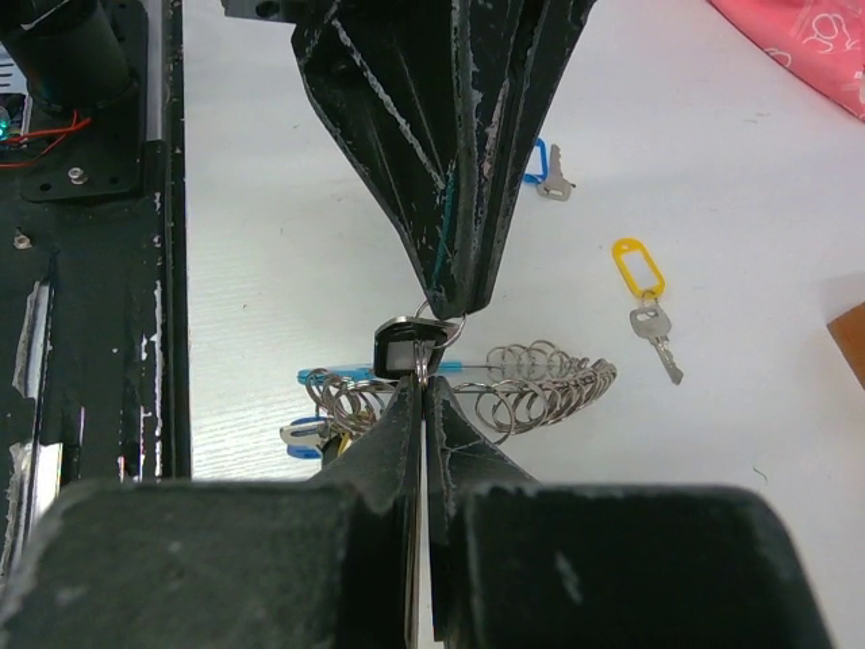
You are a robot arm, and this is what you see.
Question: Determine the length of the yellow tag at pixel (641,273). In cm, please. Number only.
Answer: 4.7

